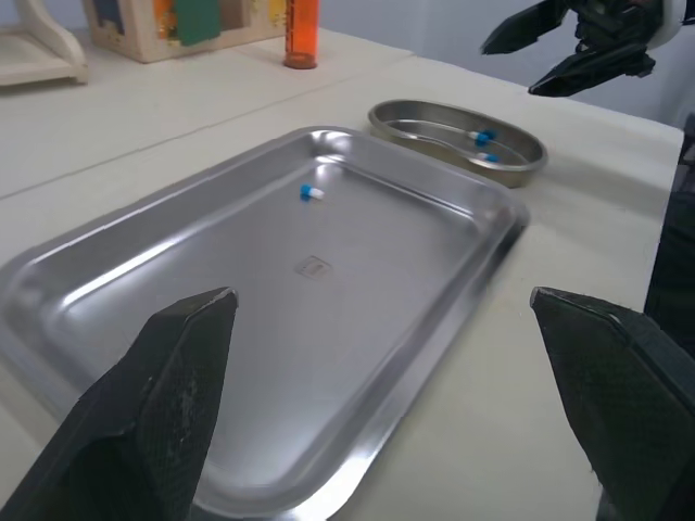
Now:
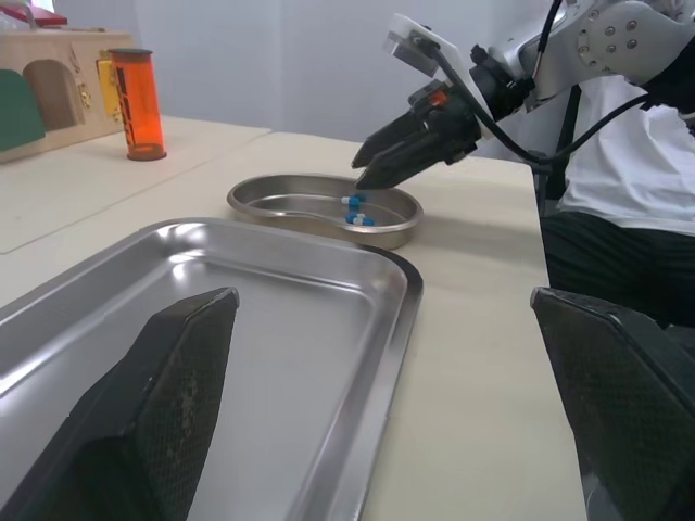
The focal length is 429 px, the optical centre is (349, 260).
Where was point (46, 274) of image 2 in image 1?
[221, 154]
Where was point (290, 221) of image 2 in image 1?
[420, 145]
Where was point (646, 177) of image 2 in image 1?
out of view
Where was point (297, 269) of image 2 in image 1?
[419, 188]
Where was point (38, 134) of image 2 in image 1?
[215, 32]
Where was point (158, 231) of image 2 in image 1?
[309, 134]
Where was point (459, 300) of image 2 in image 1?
[561, 244]
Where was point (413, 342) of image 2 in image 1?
[508, 268]
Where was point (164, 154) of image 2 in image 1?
[314, 65]
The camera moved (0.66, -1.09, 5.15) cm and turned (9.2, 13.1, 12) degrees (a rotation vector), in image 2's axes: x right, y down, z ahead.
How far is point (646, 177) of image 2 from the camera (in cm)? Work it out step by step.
Same point in image 1: out of view, so can't triangulate
Estimated depth ≈ 85.6 cm
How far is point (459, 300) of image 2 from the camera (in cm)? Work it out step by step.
Same point in image 1: (561, 244)
Lens distortion: small
Corrected for the turn = (561, 244) rotated by (-9.2, -13.1, -12) degrees = (450, 281)
Parallax in y = 281 - 300 = -19 px
Pixels from centre = 281 - 260 = 21 px
Depth = (focal length · move down - pixels from centre · move ahead) / parallax = (429 · (-1.09) - 21 · 5.15) / (-19) = (-467.61 - 108.15) / (-19) = -575.76 / (-19) = 30.3 cm
